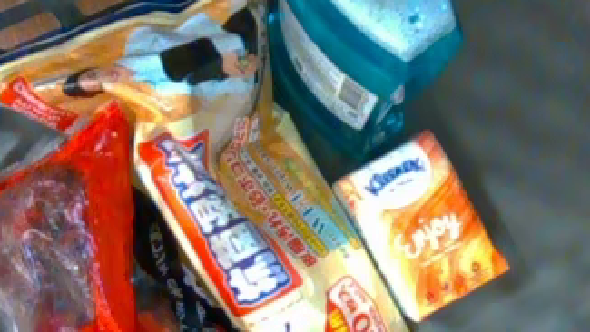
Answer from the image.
> If the yellow wet-wipe pack should be pushed away from the red snack packet at pixel (44,233), do the fingers go on its right or left side in the camera image?
left
> Someone facing the camera is told to glance toward the orange packet at pixel (402,196). With 12 o'clock straight ahead, should they glance nearer 3 o'clock or 9 o'clock?
9 o'clock
> Loading items starting from the right side of the image, is the teal bottle at pixel (365,35) loaded before or after the yellow wet-wipe pack?
before
> In OpenGL-style texture coordinates with v = 0 at the bottom of the image, which has the smaller v, the teal bottle at pixel (365,35) or the yellow wet-wipe pack?
the yellow wet-wipe pack
> Once the picture is given a quarter turn to the left, is the orange packet at pixel (402,196) positioned higher or lower than the red snack packet at pixel (44,233)?
higher
> Taking the top-left corner as the origin, which would have the maximum y pixel coordinate, the teal bottle at pixel (365,35) or the red snack packet at pixel (44,233)?
the red snack packet
